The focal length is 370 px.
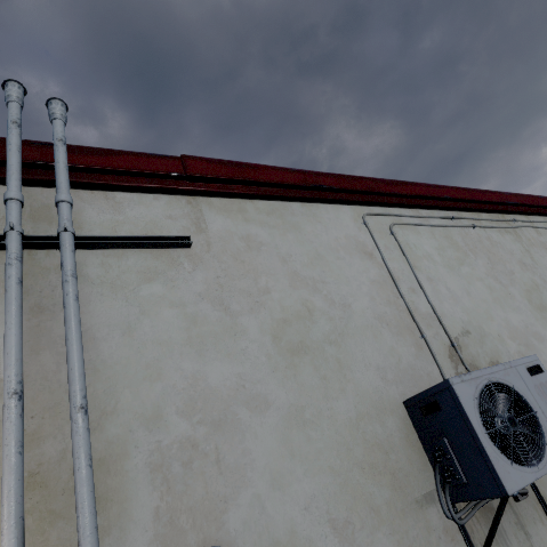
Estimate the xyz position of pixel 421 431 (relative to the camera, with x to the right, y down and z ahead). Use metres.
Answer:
(0.80, 0.85, 1.84)

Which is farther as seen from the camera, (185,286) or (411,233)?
(411,233)

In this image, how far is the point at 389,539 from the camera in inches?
61.3

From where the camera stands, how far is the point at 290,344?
6.58ft

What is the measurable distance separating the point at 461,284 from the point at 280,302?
5.42ft

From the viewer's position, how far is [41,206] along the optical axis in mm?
2004

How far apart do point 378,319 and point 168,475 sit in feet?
4.98

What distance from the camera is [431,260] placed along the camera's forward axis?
291 centimetres

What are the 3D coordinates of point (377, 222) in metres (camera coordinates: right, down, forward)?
(0.85, -0.41, 2.96)

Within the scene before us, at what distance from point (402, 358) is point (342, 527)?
104 cm

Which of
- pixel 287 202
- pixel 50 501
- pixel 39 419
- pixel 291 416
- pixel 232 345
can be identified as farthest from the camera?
pixel 287 202

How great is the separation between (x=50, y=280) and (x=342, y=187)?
206 centimetres

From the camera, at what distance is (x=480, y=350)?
2.50 metres

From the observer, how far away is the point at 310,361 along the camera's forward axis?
198cm

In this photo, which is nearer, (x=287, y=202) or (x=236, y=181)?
(x=236, y=181)

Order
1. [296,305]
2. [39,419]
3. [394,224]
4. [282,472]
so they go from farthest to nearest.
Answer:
1. [394,224]
2. [296,305]
3. [282,472]
4. [39,419]

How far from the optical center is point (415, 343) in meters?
2.32

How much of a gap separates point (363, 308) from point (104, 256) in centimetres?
154

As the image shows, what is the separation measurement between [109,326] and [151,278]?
0.34 meters

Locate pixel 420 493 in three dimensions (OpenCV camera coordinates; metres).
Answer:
(0.75, 1.13, 1.73)

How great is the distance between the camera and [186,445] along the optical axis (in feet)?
5.03

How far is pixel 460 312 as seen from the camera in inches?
105

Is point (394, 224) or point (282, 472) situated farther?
point (394, 224)
